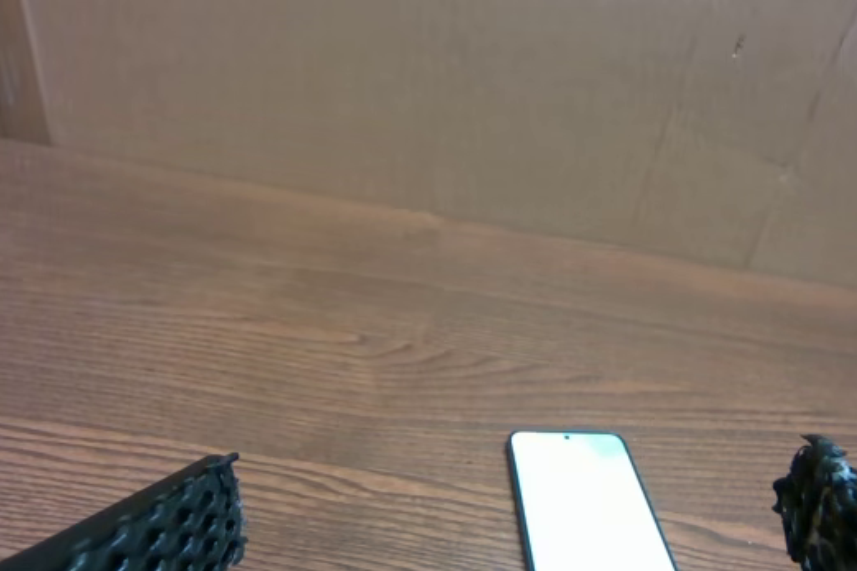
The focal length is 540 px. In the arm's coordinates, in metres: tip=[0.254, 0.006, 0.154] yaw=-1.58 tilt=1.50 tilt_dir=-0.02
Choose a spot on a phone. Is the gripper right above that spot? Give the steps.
Phone: at (592, 538)
Spot straight below the gripper: below the image
Offset right in the image: about 0.080 m
Offset up in the image: about 0.108 m
Image right, in the arm's axes = (cos(yaw), sin(yaw)) = (cos(-1.58), sin(-1.58)) = (-0.009, -1.000)
Image up, in the arm's axes = (-sin(yaw), cos(yaw)) = (1.000, -0.009)
Move = offset right * image right + offset up * image up = 0.080 * (-0.009, -1.000) + 0.108 * (1.000, -0.009) = (0.107, -0.081) m
Goal = tip + move = (0.254, 0.006) + (0.107, -0.081) = (0.361, -0.075) m
Distance to move = sqrt(0.107^2 + (-0.081)^2) = 0.134 m
Lined up (within 0.02 m)? 0.134 >= 0.02, so no
